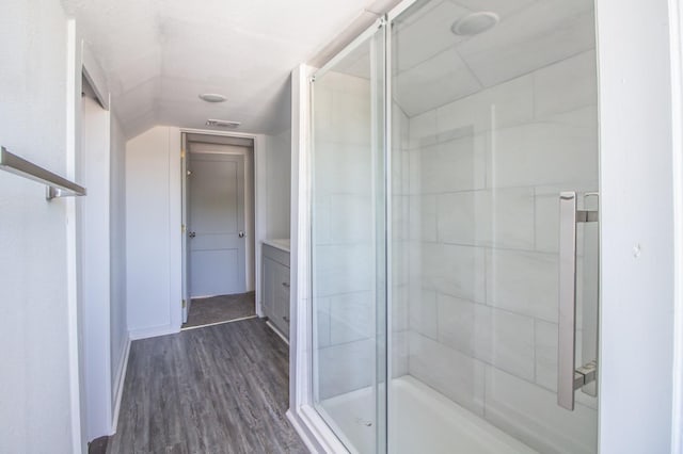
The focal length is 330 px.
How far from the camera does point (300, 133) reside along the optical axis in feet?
6.51

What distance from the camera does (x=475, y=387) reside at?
1.87m

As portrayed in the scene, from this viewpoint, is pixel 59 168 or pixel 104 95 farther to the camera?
pixel 104 95

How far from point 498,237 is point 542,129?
56cm

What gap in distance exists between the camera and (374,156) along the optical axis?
5.60 ft

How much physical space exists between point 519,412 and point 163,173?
359 centimetres

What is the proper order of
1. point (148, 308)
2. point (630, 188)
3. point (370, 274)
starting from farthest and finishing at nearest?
point (148, 308), point (370, 274), point (630, 188)

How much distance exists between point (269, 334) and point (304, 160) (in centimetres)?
221

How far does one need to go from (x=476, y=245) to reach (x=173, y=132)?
10.4ft

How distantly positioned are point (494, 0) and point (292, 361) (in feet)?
6.94

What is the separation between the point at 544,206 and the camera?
1562mm

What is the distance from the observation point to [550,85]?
4.92 feet

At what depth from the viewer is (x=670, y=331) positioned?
1.52ft

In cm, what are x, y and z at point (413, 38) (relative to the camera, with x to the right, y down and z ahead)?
(34, -90, 160)

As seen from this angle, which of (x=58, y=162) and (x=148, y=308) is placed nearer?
(x=58, y=162)

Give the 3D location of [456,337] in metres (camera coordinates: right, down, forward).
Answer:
(0.69, 0.66, 2.00)

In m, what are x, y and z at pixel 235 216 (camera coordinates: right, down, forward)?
(-1.66, -0.16, 5.24)

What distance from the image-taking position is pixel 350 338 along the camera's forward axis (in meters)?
1.96

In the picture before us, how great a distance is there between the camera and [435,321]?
2111 mm

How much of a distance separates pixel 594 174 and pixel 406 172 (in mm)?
928

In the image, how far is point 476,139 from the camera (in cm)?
185

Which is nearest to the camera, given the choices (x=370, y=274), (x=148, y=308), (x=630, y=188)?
(x=630, y=188)

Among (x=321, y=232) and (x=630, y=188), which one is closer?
(x=630, y=188)
